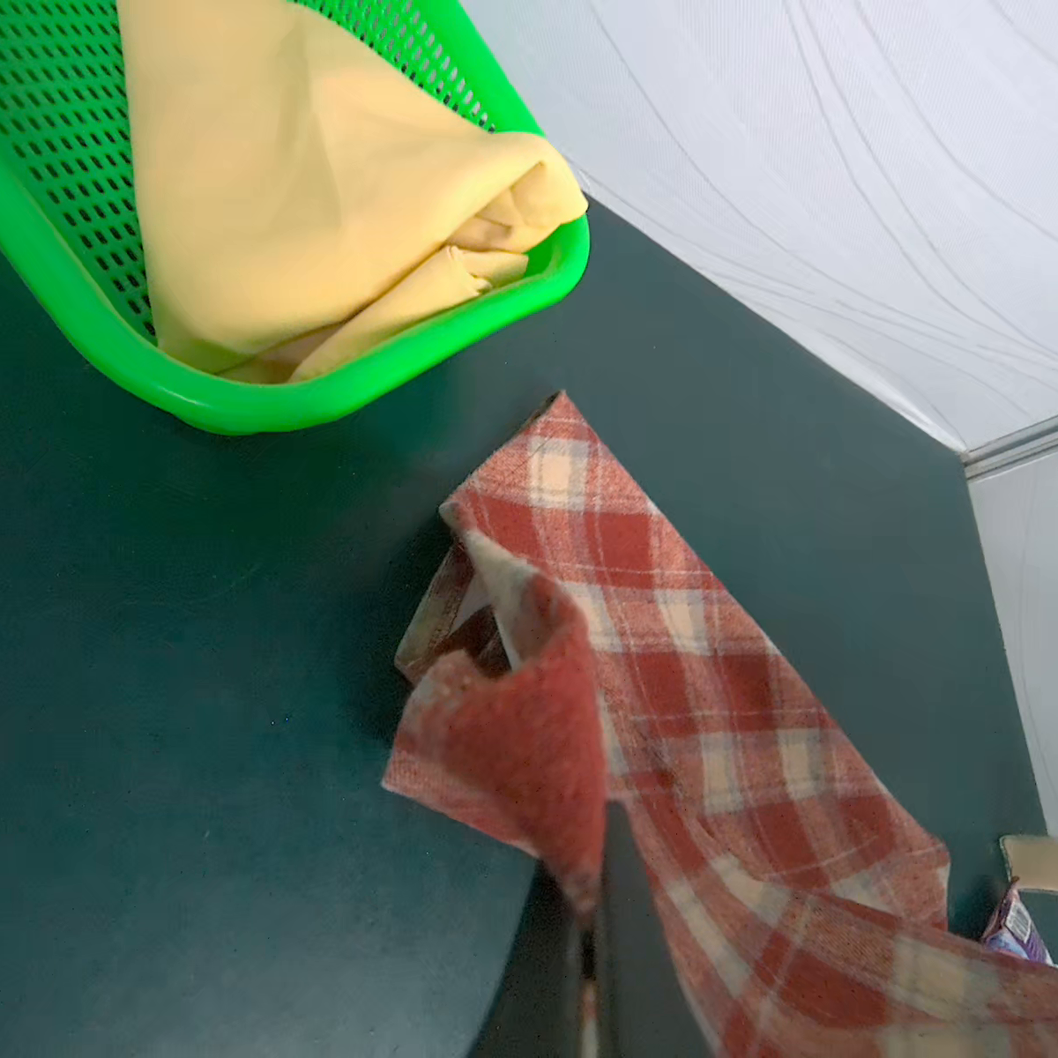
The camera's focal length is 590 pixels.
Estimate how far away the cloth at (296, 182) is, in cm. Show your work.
True size ≈ 20.1 cm
Opposite edges: (136, 197), (560, 158)
Apparent size = √((560 - 136)² + (197 - 158)²) = 426 px
Depth = focal length · true size / apparent size = 590 · 20.1 / 426 = 27.8 cm
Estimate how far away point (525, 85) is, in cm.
43.9
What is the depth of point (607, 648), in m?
0.348
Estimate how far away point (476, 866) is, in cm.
28.8
